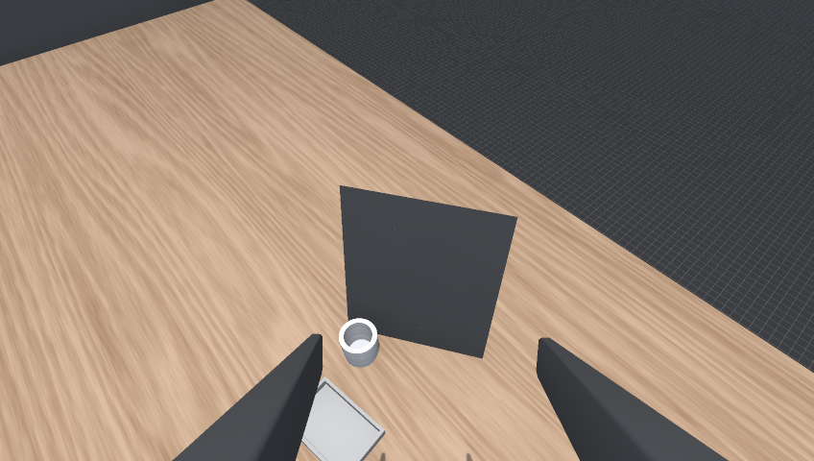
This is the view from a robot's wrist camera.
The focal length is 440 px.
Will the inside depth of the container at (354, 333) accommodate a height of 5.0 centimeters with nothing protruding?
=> no
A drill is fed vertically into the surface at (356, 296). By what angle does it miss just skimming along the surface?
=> around 11°
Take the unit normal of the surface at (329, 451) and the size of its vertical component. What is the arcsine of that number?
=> around 90°
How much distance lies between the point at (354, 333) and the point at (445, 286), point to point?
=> around 12.2 centimeters
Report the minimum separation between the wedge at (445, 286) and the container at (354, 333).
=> around 0.7 centimeters
